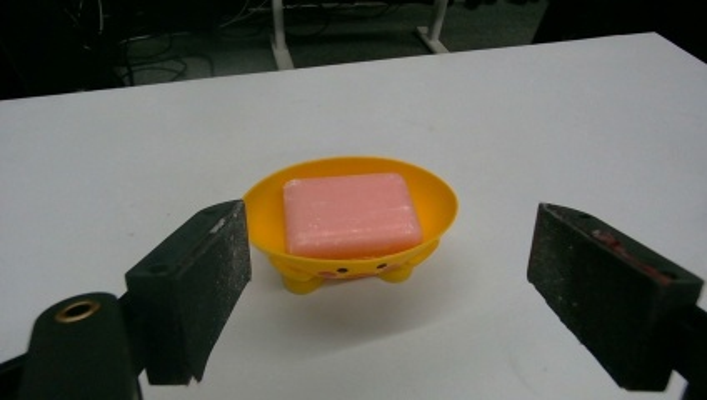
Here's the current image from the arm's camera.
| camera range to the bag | Not in this picture. |
| depth to the yellow soap dish | 23 cm. |
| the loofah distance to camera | Loofah not found. |
